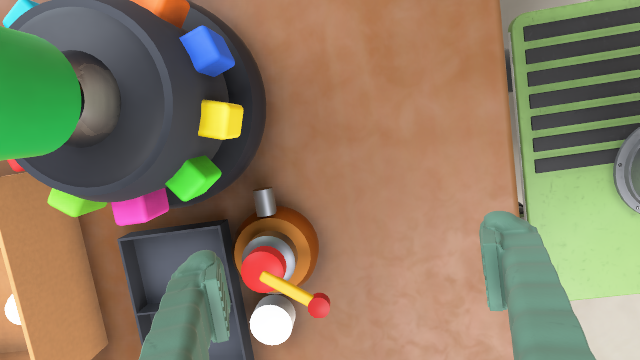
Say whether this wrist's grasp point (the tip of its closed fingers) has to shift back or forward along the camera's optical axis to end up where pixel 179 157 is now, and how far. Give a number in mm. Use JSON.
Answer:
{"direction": "forward", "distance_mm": 177}

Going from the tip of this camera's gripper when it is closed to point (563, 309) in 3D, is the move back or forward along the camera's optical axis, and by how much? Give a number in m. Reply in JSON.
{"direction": "back", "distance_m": 0.107}

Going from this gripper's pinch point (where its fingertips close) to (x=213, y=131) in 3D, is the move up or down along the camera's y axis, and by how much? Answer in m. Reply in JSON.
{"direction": "up", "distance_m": 0.098}

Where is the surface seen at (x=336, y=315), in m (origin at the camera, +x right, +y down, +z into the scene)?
(0.024, 0.198, 0.588)

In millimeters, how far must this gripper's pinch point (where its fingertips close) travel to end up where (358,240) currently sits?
345

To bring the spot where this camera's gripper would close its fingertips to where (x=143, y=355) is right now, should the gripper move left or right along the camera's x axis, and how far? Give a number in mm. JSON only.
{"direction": "left", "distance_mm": 76}

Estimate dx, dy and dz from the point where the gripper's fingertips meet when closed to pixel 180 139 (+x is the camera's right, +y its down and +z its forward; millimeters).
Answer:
(-154, -88, 166)

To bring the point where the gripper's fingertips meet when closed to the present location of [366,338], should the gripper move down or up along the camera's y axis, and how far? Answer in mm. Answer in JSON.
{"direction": "down", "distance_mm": 184}

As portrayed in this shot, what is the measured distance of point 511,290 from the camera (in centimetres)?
14.2

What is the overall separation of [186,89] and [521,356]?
36.1 centimetres

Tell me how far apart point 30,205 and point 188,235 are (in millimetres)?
199

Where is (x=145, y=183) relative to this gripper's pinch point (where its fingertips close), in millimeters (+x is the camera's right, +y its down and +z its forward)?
(-191, -45, 173)

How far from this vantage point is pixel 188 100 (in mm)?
390

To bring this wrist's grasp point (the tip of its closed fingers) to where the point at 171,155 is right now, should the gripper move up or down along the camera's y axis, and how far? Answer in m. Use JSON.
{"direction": "up", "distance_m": 0.072}

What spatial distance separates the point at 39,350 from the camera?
1.637ft

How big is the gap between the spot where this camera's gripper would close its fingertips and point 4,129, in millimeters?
231

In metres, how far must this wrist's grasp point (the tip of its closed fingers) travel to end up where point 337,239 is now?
0.345

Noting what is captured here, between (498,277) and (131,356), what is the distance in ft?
2.051

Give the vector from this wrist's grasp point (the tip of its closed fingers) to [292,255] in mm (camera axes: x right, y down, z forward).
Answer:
(-52, 48, 283)

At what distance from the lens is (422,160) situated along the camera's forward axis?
0.545 meters
